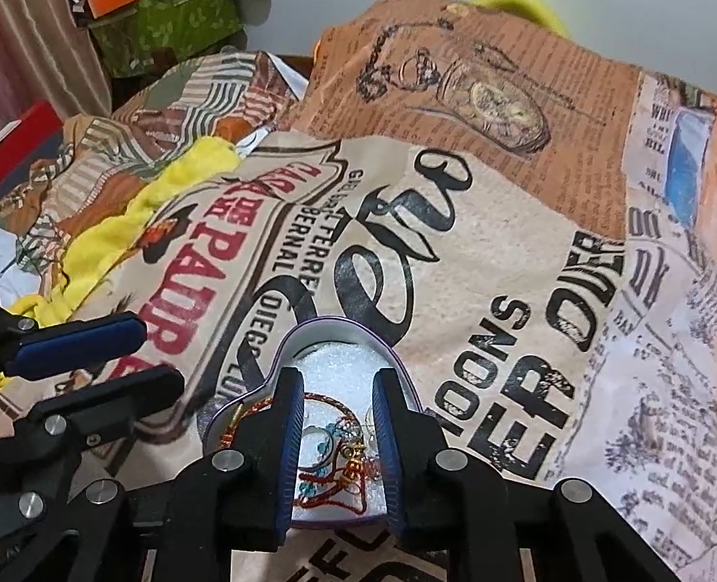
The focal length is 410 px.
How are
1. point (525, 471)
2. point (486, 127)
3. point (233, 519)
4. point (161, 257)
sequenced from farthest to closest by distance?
point (486, 127)
point (161, 257)
point (525, 471)
point (233, 519)

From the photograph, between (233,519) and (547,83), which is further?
(547,83)

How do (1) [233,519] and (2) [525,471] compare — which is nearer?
(1) [233,519]

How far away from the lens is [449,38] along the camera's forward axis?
16.24 inches

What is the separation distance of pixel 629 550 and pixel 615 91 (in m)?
0.577

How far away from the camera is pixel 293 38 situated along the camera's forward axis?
4.483 feet

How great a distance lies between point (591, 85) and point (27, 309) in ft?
2.795

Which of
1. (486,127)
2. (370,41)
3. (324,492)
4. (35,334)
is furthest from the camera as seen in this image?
(370,41)

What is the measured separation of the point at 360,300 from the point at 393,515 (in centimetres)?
16.3

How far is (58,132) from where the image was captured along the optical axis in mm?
814

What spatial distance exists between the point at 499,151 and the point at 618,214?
0.121 m

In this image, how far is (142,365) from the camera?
203 mm

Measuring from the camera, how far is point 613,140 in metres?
0.404

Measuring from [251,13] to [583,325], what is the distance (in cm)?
168.0

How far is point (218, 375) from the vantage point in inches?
8.42

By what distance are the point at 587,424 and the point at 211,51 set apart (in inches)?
65.44

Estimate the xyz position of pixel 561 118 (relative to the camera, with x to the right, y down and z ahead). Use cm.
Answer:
(24.1, -19.9, 41.1)

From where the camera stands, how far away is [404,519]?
6.8 centimetres

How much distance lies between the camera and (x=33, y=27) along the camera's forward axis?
95.9cm

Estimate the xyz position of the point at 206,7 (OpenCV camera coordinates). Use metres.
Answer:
(-0.538, -1.036, 1.169)

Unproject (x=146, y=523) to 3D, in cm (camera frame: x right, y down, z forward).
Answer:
(-4.0, 4.6, 6.3)

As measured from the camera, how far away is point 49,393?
19.8cm

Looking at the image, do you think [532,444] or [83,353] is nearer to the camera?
[83,353]
